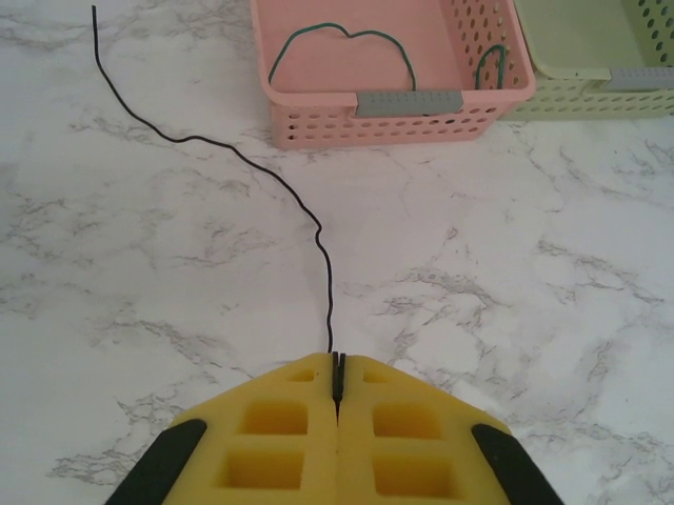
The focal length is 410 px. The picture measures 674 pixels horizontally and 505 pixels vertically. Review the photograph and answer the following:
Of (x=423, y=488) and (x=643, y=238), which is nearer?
(x=423, y=488)

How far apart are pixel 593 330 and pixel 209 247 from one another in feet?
1.081

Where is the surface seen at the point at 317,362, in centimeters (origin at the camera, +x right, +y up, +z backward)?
(-0.4, -2.3, -8.6)

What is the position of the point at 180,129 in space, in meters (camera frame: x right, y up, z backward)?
(-0.133, 0.105, -0.351)

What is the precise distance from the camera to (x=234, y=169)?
347 mm

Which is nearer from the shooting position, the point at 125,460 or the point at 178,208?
the point at 125,460

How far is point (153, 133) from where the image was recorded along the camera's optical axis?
0.347 m

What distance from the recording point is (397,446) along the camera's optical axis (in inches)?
2.37

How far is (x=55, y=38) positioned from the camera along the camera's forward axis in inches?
14.20

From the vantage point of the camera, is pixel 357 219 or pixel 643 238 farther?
pixel 643 238

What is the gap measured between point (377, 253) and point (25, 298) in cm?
26.7

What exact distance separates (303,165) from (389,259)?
0.359ft

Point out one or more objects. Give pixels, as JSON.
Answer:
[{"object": "thin black wire", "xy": [244, 160]}]

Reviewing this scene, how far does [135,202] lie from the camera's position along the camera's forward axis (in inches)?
12.89

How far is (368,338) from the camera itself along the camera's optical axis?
0.321 meters

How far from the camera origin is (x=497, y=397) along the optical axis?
32.1 centimetres

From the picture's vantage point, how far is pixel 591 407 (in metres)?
0.328

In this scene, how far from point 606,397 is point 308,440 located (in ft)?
1.197
